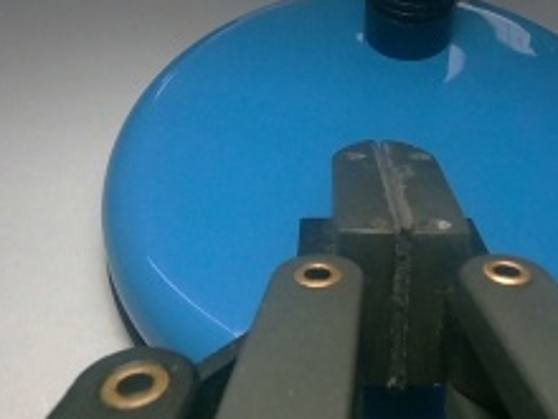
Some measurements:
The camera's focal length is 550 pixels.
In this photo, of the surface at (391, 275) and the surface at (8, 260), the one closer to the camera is the surface at (391, 275).
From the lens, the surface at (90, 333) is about 5.3 inches away.
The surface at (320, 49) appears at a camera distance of 6.0 inches.
